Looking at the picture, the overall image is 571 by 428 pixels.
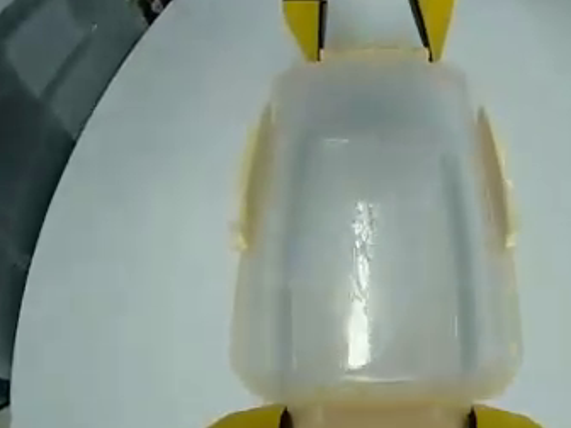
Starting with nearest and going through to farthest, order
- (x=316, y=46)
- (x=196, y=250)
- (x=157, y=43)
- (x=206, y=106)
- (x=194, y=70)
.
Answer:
(x=316, y=46)
(x=196, y=250)
(x=206, y=106)
(x=194, y=70)
(x=157, y=43)

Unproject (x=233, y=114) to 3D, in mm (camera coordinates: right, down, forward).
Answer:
(-45, -81, 287)

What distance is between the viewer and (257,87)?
0.980 feet

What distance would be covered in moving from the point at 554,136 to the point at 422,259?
0.161m

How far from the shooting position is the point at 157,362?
201 mm

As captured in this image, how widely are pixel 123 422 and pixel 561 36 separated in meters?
0.546

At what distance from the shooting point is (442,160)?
0.725ft

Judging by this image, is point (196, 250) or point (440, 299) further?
point (196, 250)

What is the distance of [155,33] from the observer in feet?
1.312

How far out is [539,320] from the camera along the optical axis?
6.42 inches

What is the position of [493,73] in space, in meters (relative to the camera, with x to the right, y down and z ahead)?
(0.178, -0.131, 0.263)

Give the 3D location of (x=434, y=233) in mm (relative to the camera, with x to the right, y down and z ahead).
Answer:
(89, 12, 202)

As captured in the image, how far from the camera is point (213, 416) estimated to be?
7.06 inches

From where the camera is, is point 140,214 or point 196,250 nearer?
point 196,250

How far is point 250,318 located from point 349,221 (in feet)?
0.273

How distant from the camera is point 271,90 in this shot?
0.292 meters

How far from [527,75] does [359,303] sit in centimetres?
26.3

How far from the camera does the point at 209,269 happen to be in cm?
22.4

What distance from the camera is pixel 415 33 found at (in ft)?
0.998

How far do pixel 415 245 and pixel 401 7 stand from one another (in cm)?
28.4

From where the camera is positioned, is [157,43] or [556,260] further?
[157,43]

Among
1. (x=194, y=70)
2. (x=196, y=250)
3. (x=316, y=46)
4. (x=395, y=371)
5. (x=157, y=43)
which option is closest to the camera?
(x=395, y=371)

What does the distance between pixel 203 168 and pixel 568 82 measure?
340mm
